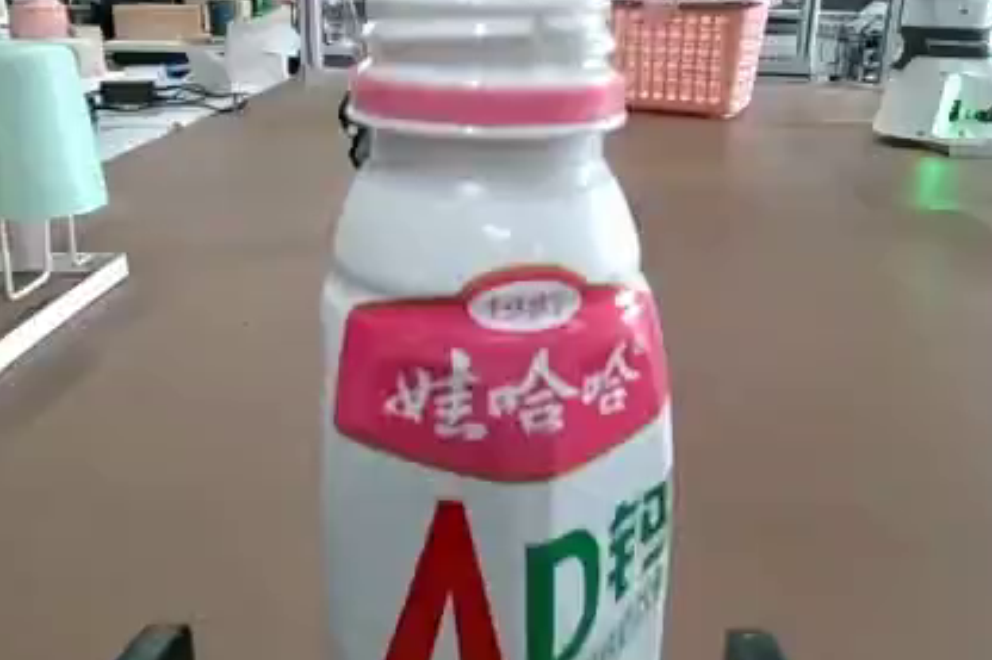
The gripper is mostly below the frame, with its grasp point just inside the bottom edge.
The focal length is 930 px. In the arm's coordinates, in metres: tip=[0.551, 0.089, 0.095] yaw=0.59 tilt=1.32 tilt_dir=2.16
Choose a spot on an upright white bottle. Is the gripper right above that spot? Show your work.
Upright white bottle: at (499, 475)
Spot straight below the gripper: (465, 641)
Gap right in the image: about 0.007 m
Gap up in the image: about -0.012 m, ignoring height (the point only appears above the landing spot because of the viewpoint)
Image right, in the arm's axes = (cos(yaw), sin(yaw)) = (cos(0.59), sin(0.59)) = (0.831, 0.556)
Image up, in the arm's axes = (-sin(yaw), cos(yaw)) = (-0.556, 0.831)
Move = gap right * image right + gap up * image up = 0.007 * (0.831, 0.556) + (-0.012) * (-0.556, 0.831) = (0.012, -0.006) m
Goal = tip + move = (0.551, 0.089) + (0.012, -0.006) = (0.563, 0.083) m
Distance to move = sqrt(0.012^2 + (-0.006)^2) = 0.013 m
Lined up (within 0.02 m)? 0.013 < 0.02, so yes
